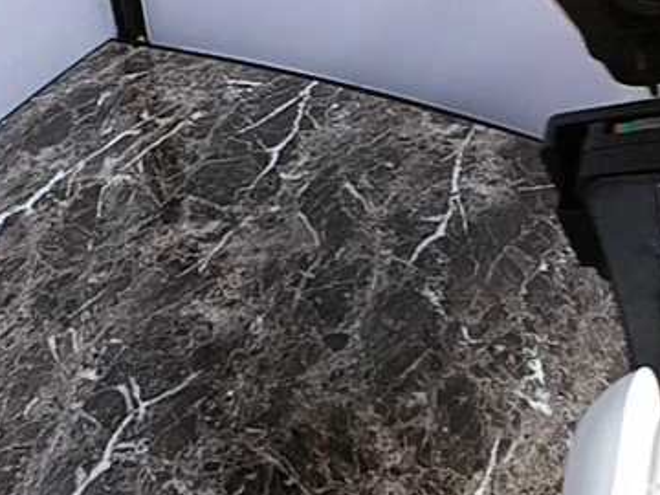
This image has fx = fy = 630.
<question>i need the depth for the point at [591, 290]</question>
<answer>44.5 cm.</answer>
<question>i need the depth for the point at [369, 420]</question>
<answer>37.3 cm.</answer>
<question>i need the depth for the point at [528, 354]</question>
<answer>40.6 cm.</answer>
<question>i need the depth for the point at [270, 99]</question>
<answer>62.5 cm.</answer>
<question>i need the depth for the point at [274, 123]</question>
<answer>59.4 cm.</answer>
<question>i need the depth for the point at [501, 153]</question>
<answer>56.0 cm.</answer>
